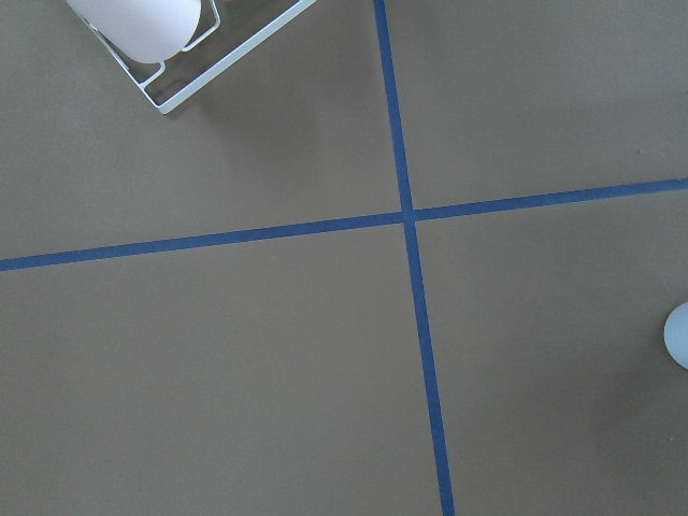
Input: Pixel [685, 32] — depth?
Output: 44.1 cm.
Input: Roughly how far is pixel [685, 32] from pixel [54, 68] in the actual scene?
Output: 57.0 cm.
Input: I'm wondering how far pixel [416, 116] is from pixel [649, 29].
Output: 22.4 cm.
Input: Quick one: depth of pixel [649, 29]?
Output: 44.3 cm.
